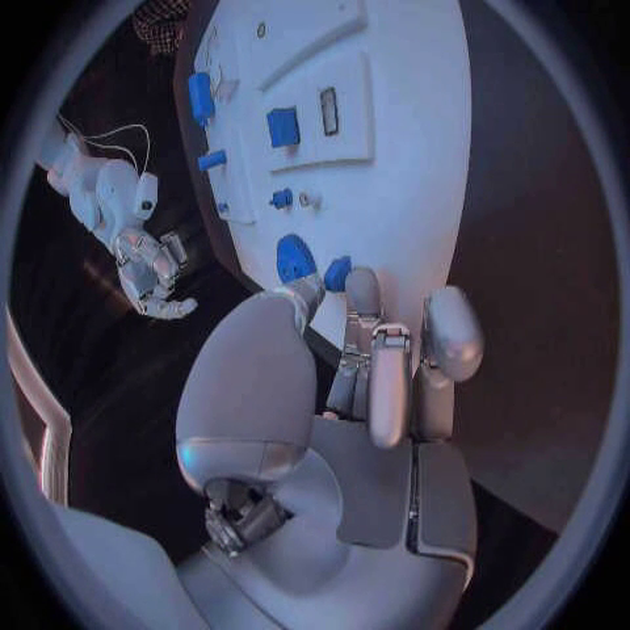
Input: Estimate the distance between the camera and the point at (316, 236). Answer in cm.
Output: 16.0
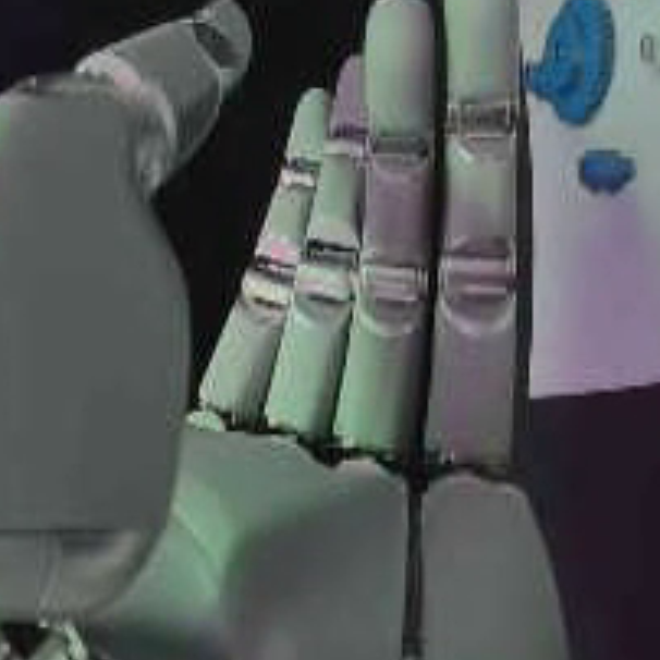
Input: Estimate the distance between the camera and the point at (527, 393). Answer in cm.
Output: 28.4
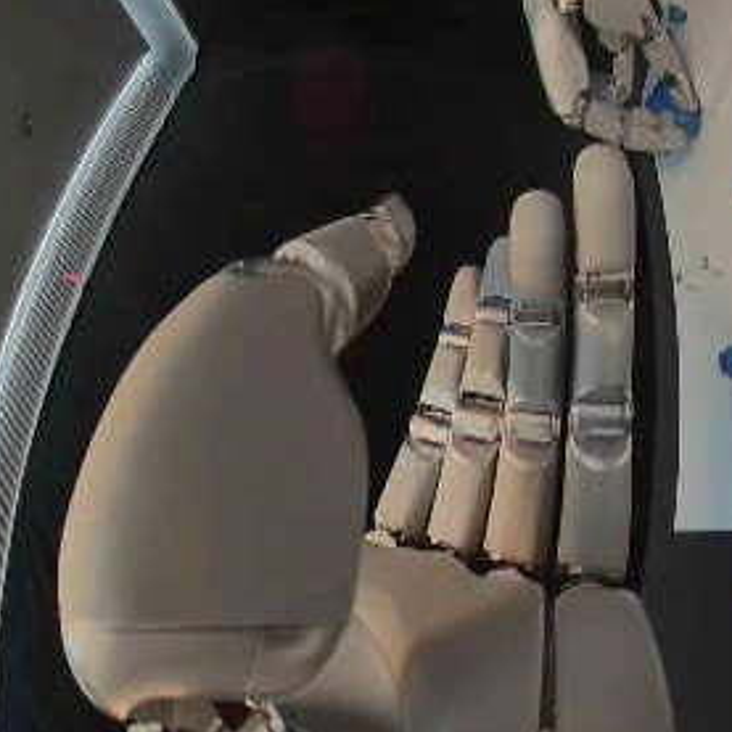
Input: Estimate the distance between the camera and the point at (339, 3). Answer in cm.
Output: 109.9
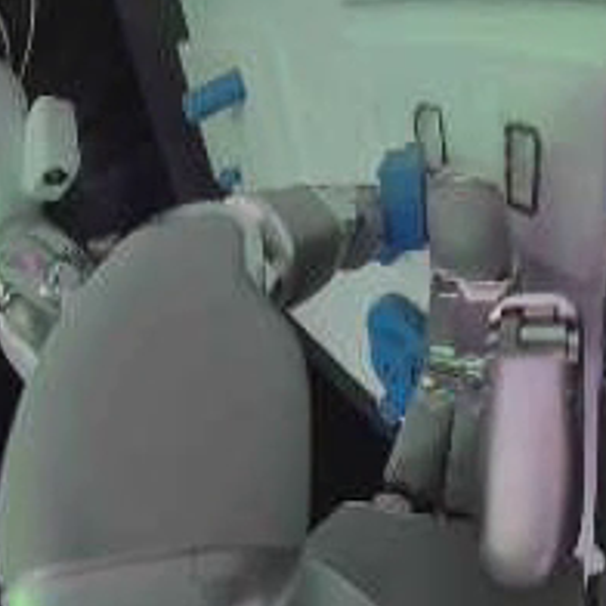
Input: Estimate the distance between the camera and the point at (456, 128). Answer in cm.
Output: 12.8
